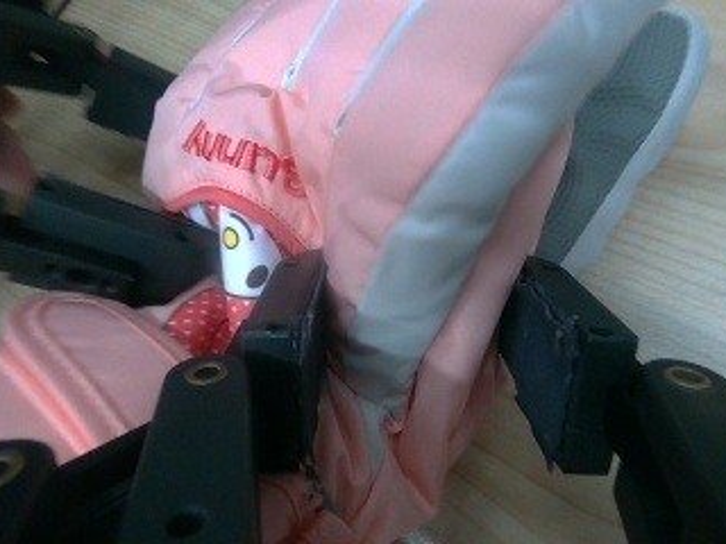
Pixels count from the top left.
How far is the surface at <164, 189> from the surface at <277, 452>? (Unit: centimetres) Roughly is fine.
6 centimetres
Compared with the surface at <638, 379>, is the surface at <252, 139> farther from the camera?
Yes
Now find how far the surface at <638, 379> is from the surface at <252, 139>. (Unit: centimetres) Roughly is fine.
9 centimetres
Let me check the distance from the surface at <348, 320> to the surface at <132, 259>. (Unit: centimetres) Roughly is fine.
5 centimetres
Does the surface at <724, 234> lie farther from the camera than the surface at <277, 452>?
Yes
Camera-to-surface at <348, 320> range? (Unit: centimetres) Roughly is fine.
8 centimetres
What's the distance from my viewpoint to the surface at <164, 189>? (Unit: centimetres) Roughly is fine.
11 centimetres
